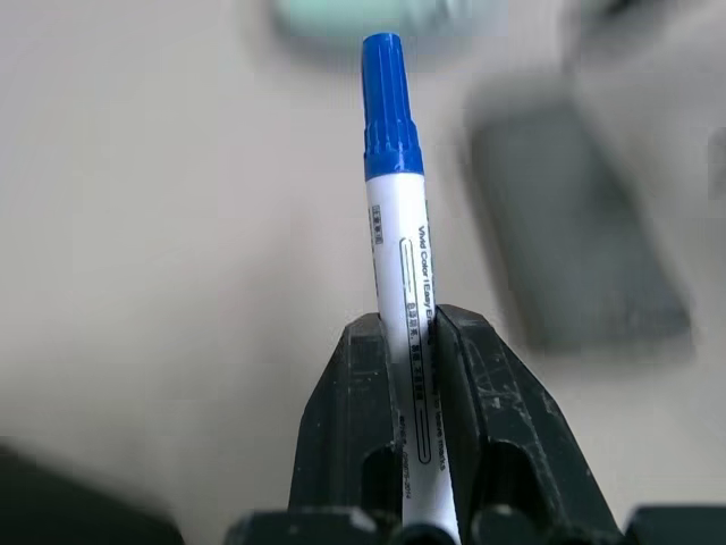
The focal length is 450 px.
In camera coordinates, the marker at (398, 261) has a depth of 0.097 m.
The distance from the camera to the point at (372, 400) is 0.066 m.
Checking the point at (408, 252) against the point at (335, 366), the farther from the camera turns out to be the point at (408, 252).
